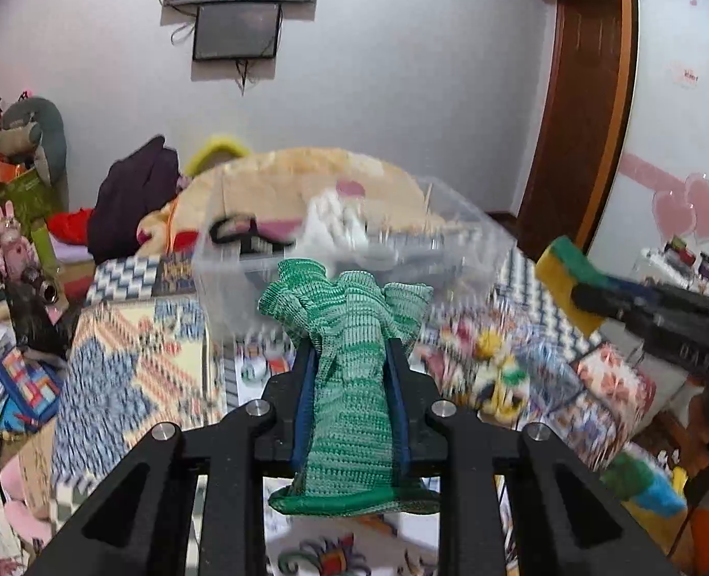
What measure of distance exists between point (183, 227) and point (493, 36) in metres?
2.10

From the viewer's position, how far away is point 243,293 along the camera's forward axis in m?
0.20

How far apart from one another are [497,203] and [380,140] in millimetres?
1166

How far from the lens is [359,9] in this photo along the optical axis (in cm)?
114.0

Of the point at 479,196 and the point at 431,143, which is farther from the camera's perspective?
the point at 479,196

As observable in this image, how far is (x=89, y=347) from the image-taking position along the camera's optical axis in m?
0.20

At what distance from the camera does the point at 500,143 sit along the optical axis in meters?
1.92

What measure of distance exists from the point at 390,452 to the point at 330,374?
0.03m

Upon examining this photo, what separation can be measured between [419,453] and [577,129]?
2366mm

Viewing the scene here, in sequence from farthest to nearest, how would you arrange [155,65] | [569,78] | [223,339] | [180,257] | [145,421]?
1. [569,78]
2. [155,65]
3. [180,257]
4. [223,339]
5. [145,421]

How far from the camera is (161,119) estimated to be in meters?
1.17

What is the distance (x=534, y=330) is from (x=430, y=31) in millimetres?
1821

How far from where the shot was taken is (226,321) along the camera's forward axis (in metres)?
0.21

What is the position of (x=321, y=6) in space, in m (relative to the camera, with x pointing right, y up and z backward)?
(-0.163, 1.368, -1.081)

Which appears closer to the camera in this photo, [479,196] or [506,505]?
[506,505]

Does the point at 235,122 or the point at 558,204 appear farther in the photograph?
the point at 558,204

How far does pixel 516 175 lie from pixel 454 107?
2.786ft

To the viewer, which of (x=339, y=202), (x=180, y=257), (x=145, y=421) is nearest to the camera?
(x=145, y=421)

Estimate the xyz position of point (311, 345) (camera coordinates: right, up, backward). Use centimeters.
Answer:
(-1.5, -2.1, -11.1)

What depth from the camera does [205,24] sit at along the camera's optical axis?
36.09 inches

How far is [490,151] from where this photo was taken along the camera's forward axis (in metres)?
1.94

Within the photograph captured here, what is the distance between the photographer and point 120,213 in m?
0.64

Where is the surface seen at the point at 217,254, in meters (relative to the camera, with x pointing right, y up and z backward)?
(-0.090, 0.021, -0.194)
